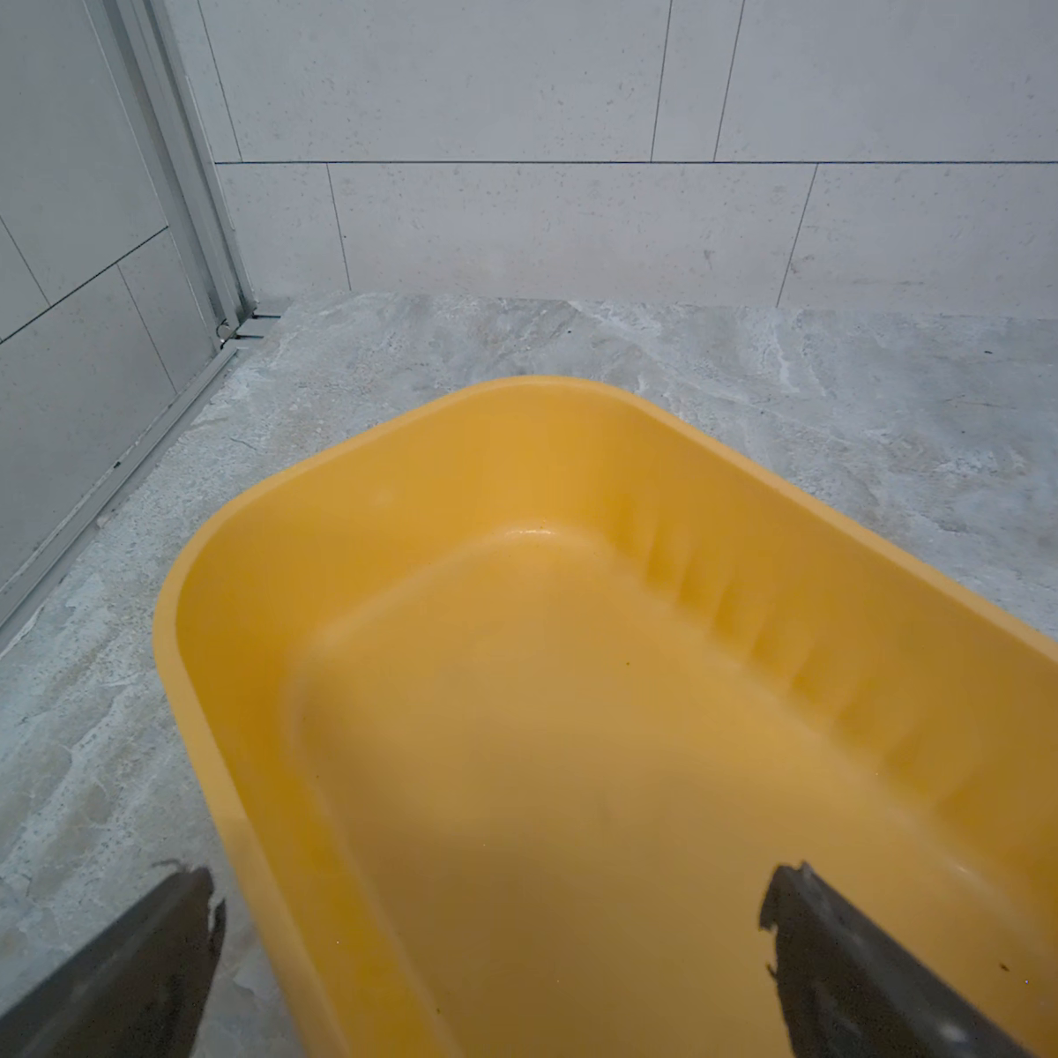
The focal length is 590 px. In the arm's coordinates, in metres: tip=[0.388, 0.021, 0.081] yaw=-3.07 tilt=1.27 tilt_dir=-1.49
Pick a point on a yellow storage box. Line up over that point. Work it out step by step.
Yellow storage box: at (679, 478)
Going straight down, the gripper lands at: (509, 993)
Offset right in the image ~ 0.060 m
Offset up in the image ~ 0.124 m
Image right, in the arm's axes = (cos(yaw), sin(yaw)) = (cos(-3.07), sin(-3.07)) = (-0.997, -0.072)
Image up, in the arm's axes = (-sin(yaw), cos(yaw)) = (0.072, -0.997)
Move = offset right * image right + offset up * image up = 0.060 * (-0.997, -0.072) + 0.124 * (0.072, -0.997) = (-0.051, -0.128) m
Target = tip + move = (0.388, 0.021) + (-0.051, -0.128) = (0.337, -0.107) m
Length of the move = sqrt((-0.051)**2 + (-0.128)**2) = 0.138 m
Lined up before moving (within 0.02 m)? 0.138 >= 0.02, so no
